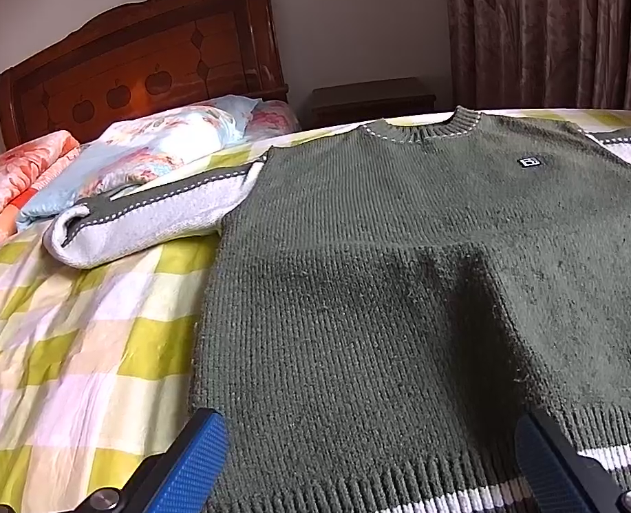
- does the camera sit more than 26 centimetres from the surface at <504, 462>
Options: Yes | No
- No
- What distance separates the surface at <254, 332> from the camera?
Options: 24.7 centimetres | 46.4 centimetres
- 24.7 centimetres
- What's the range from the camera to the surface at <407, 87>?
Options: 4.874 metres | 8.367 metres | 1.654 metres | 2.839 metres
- 1.654 metres
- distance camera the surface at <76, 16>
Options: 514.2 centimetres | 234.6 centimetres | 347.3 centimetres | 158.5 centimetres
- 158.5 centimetres
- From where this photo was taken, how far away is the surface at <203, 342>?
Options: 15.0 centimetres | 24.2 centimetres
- 24.2 centimetres
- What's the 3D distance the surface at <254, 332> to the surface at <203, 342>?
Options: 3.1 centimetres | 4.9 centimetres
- 3.1 centimetres
